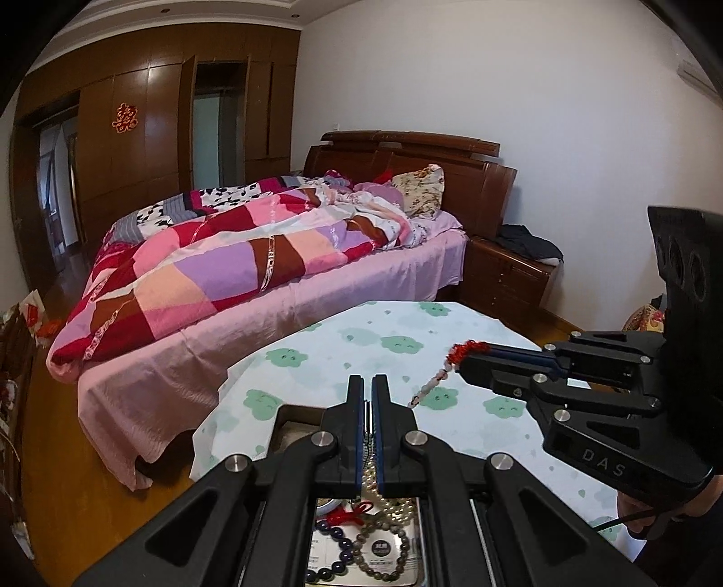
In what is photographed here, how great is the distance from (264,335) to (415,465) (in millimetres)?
810

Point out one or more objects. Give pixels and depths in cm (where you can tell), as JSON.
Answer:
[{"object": "dark purple bead bracelet", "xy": [339, 540]}, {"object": "grey-brown bead bracelet", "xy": [384, 544]}, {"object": "open jewelry box", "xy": [294, 413], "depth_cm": 30.7}, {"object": "red knot", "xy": [468, 350], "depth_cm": 14.8}, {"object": "wooden nightstand", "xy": [511, 276], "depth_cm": 139.1}]

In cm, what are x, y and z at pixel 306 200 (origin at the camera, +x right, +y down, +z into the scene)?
(-30.5, -58.1, 135.3)

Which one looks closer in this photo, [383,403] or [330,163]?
[383,403]

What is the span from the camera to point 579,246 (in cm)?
132.9

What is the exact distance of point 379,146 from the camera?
2.007 meters

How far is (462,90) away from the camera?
4.729 feet

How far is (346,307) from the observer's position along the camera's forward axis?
1.031m

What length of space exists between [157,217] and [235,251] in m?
1.063

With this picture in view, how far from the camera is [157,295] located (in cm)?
63.5

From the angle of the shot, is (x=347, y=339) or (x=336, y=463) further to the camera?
(x=347, y=339)

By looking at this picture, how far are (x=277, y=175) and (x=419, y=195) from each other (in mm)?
2321

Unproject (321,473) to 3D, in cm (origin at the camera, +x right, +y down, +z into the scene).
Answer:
(-1.2, 4.6, 6.9)

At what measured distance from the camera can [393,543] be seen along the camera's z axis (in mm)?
201

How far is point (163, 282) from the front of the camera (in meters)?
0.662

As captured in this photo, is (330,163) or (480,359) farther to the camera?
(330,163)

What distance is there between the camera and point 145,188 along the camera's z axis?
201.9cm

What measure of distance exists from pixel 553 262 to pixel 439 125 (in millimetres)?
1297
